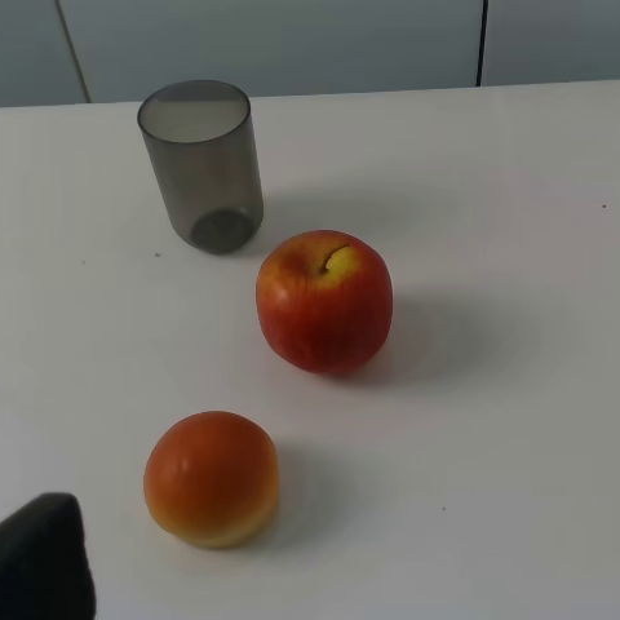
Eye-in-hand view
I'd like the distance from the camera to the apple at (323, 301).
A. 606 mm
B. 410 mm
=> B
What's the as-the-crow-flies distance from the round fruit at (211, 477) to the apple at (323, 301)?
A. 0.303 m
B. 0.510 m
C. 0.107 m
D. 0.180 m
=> C
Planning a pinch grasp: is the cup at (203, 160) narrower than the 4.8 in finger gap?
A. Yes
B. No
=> A
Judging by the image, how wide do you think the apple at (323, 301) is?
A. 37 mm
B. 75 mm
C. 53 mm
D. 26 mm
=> B
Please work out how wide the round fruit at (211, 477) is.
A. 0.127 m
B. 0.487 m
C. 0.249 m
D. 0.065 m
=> D
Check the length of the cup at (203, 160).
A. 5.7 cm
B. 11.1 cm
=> B
